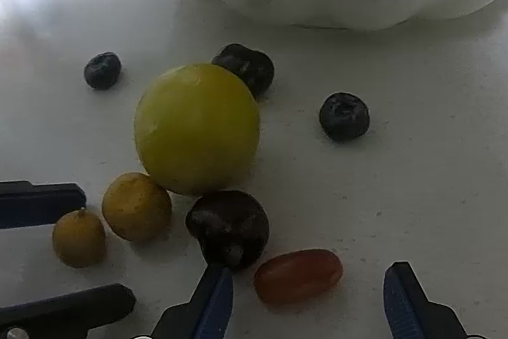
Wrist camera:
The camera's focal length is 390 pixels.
wondering how long the red grape near [299, 276] is
Roughly is fine. -> about 30 mm
With the gripper opened to 30 mm, will the red grape near [299, 276] fit between the fingers? -> yes
The red grape near [299, 276] — depth? Roughly is fine. -> about 122 mm
